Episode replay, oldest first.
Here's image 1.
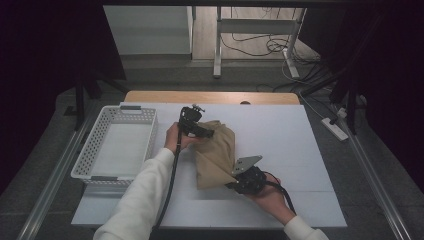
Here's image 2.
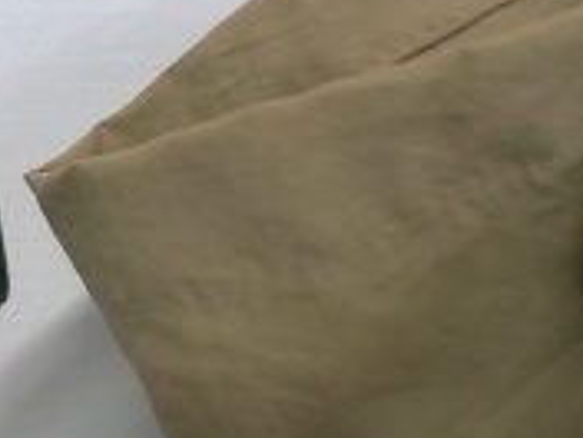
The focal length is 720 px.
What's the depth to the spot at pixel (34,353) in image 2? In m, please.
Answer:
0.136 metres.
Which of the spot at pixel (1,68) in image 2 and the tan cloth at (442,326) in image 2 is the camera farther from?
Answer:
The spot at pixel (1,68) in image 2.
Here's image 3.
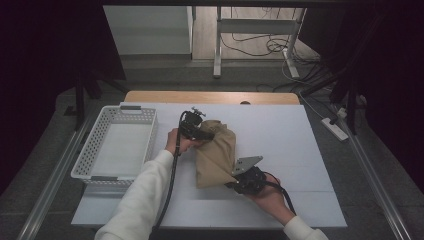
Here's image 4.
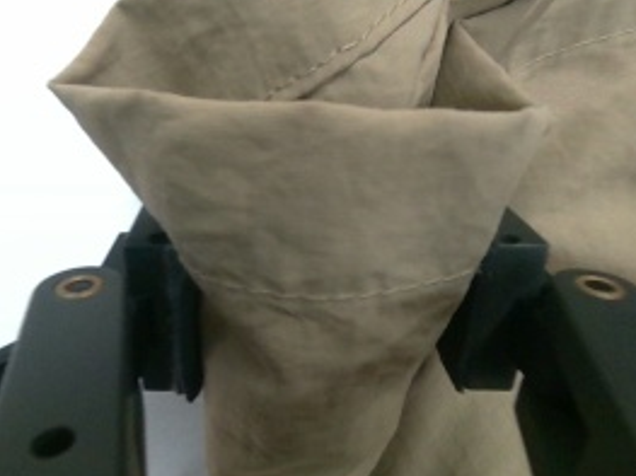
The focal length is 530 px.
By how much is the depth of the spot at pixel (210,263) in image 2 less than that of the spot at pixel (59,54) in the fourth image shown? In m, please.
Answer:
0.062 metres.
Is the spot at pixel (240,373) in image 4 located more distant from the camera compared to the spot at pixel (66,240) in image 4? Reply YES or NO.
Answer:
NO.
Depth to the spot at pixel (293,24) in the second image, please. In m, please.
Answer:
0.109 metres.
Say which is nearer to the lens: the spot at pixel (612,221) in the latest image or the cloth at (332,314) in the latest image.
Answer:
The cloth at (332,314) in the latest image.
